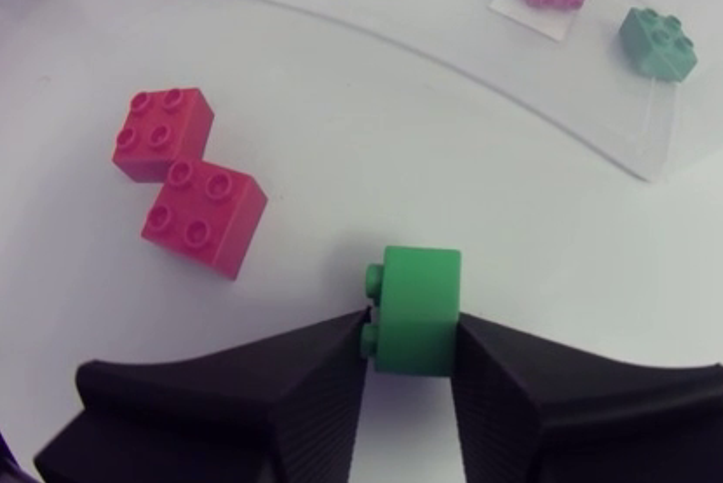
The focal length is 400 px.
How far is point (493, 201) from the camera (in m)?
0.139
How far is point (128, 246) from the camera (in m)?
0.123
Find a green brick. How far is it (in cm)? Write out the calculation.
Pixel: (418, 306)
Edges: (405, 373), (417, 248)
Size in pixels = sqrt((417 - 405)^2 + (373 - 248)^2) = 126 px
Physical size ≈ 3.2 cm
Distance from the camera = focal length * physical size / size in pixels = 400 * 3.2 / 126 = 10.2 cm
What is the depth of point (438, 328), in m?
0.094
